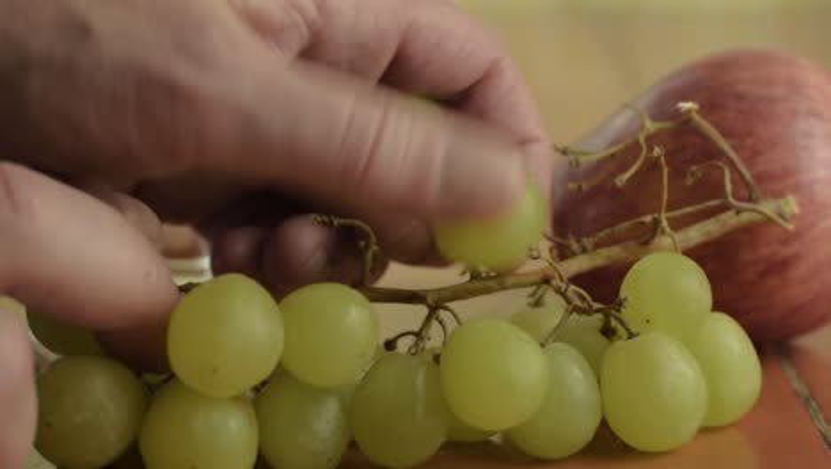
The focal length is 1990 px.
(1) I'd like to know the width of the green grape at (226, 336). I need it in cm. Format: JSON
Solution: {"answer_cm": 1.9}
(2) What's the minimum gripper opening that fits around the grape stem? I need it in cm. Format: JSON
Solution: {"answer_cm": 0.3}
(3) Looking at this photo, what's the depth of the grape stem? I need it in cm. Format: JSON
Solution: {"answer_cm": 36.9}
